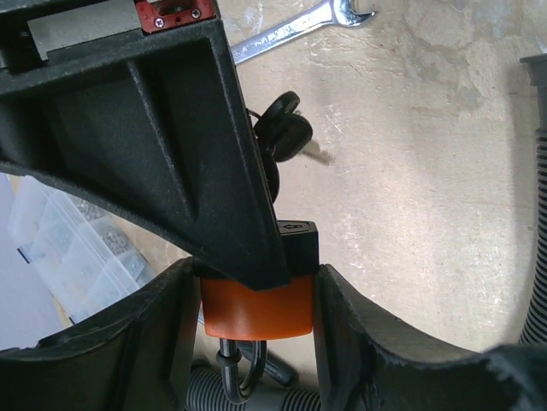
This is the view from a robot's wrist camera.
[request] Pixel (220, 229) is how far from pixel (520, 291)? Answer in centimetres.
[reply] 23.3 cm.
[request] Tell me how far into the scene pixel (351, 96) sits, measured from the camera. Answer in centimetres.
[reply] 26.5 cm.
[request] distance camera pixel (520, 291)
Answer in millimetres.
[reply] 246 mm.
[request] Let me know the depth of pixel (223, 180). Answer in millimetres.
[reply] 105 mm.
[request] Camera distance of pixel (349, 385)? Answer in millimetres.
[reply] 73 mm.
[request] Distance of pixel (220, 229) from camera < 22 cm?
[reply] Yes.
